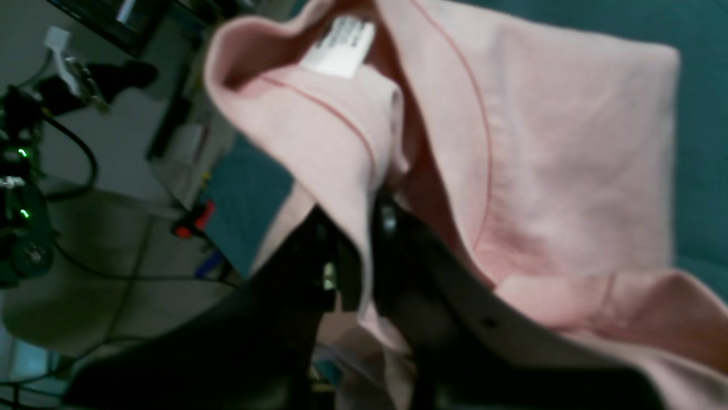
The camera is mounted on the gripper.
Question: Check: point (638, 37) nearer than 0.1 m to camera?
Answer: No.

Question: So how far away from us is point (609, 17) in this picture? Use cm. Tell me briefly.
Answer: The estimated depth of point (609, 17) from the camera is 20.4 cm.

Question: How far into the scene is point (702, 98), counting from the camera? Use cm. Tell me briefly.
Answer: Point (702, 98) appears at a camera distance of 15.7 cm.

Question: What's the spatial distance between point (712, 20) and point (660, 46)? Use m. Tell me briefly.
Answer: From point (712, 20) to point (660, 46) it is 0.032 m.

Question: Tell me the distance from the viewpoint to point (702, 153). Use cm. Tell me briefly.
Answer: From where the picture was taken, point (702, 153) is about 15.2 cm away.

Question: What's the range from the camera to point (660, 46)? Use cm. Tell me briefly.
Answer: The distance between the lens and point (660, 46) is 16.6 cm.

